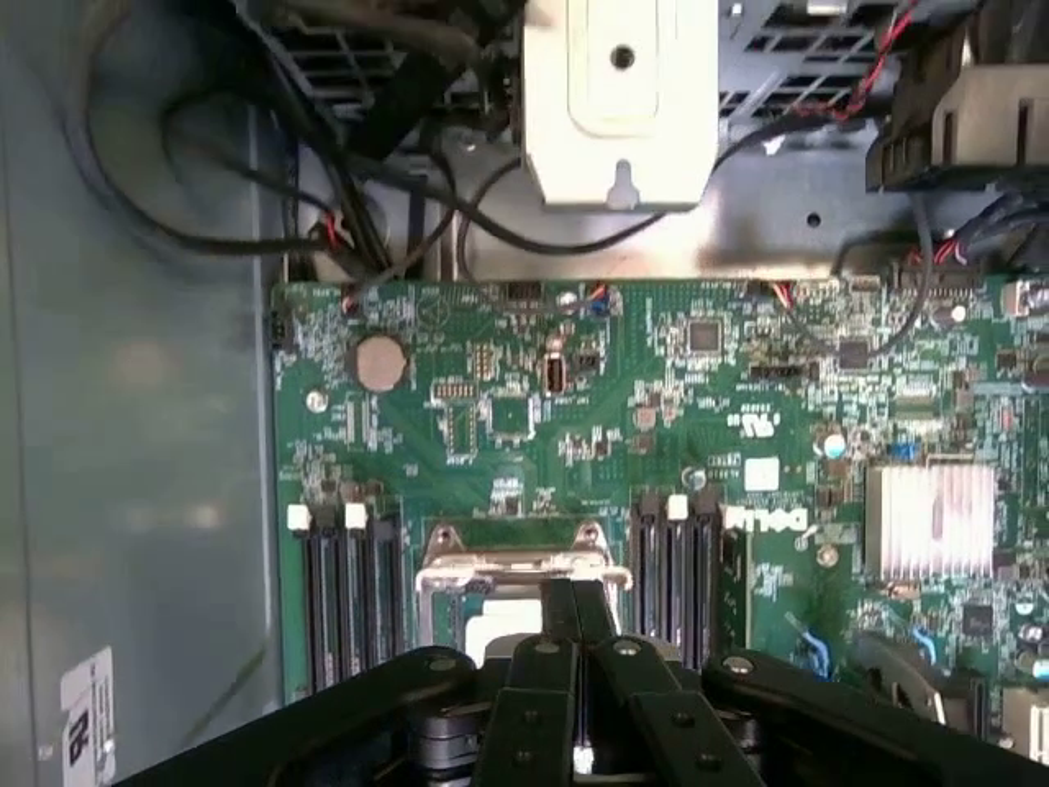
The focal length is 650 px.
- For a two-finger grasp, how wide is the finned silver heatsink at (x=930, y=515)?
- 48mm
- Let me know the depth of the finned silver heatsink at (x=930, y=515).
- 240mm
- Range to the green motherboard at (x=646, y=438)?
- 246mm
